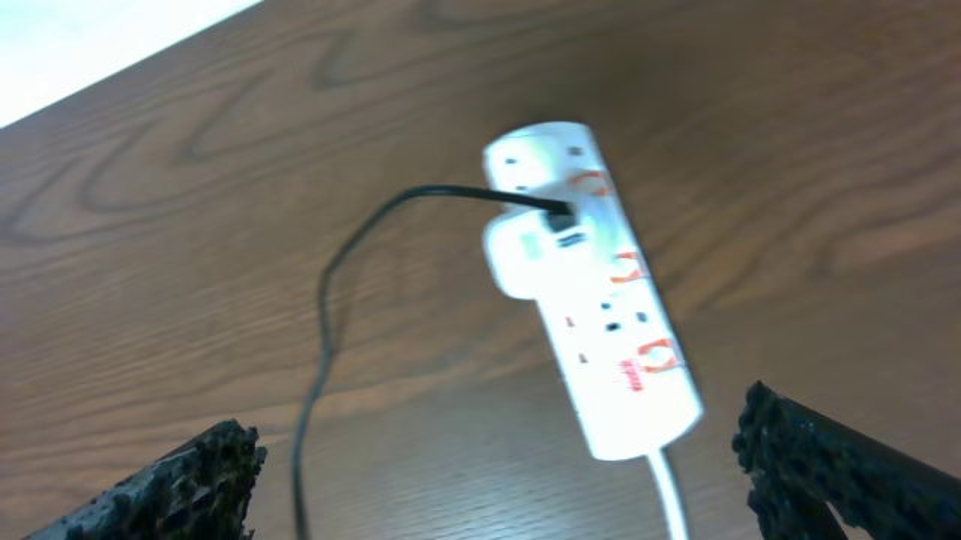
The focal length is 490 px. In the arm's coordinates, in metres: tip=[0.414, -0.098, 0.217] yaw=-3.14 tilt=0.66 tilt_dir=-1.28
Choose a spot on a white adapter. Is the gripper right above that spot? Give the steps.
White adapter: pixel (565, 264)
Going straight down, the gripper lands at: (554, 390)
Offset right in the picture ≈ 0.012 m
Offset up in the picture ≈ 0.069 m
Picture right, in the arm's axes = (cos(yaw), sin(yaw)) = (cos(-3.14), sin(-3.14)) = (-1.000, -0.002)
Picture up, in the arm's axes = (-sin(yaw), cos(yaw)) = (0.002, -1.000)
Move = offset right × picture right + offset up × picture up = 0.012 × (-1.000, -0.002) + 0.069 × (0.002, -1.000) = (-0.012, -0.069) m
Goal = tip + move = (0.414, -0.098) + (-0.012, -0.069) = (0.402, -0.167) m
Length of the move = √((-0.012)² + (-0.069)²) = 0.070 m
Lined up (within 0.02 m)? 0.070 ≥ 0.02, so no
